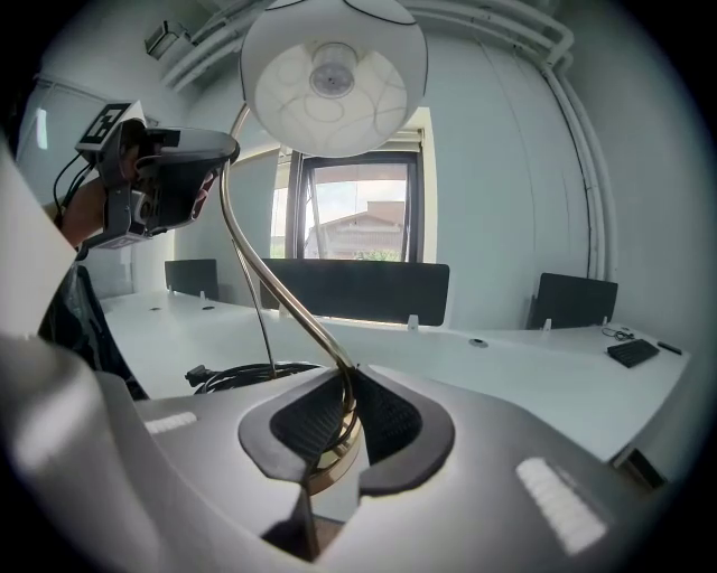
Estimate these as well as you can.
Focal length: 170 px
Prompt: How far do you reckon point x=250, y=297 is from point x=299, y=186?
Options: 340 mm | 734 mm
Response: 734 mm

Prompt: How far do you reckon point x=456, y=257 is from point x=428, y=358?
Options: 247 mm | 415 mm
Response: 415 mm

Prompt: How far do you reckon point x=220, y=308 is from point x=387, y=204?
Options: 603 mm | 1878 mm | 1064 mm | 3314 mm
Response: 1064 mm

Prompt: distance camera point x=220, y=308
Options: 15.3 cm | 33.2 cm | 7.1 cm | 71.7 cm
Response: 71.7 cm

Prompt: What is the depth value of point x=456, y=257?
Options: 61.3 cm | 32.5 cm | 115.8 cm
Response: 61.3 cm

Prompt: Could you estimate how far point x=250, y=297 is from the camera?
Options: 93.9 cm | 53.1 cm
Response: 93.9 cm

